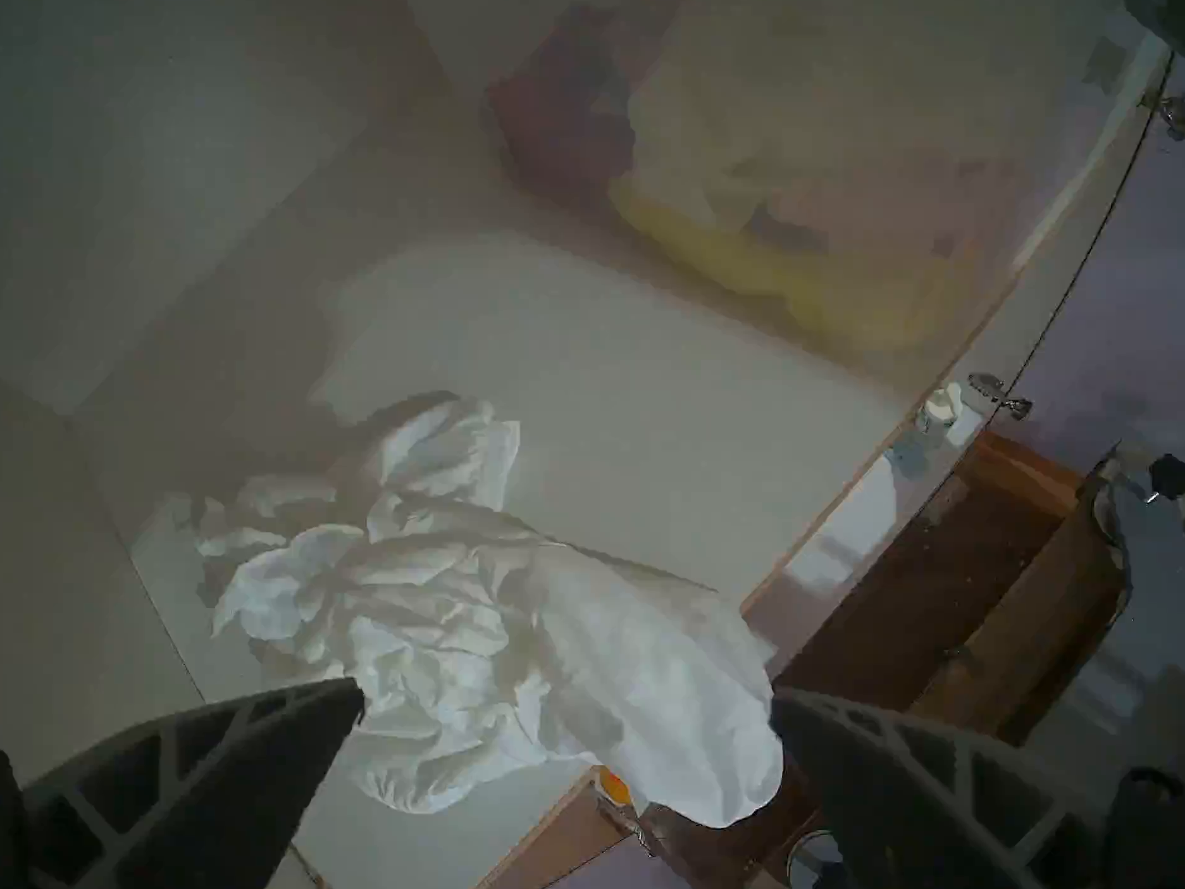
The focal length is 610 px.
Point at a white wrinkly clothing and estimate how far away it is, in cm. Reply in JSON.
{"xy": [506, 641], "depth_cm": 26.0}
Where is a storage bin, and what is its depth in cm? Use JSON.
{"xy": [723, 114], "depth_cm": 24.7}
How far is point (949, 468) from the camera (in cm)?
101.7
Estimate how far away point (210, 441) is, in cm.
42.5
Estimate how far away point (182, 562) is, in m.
0.390
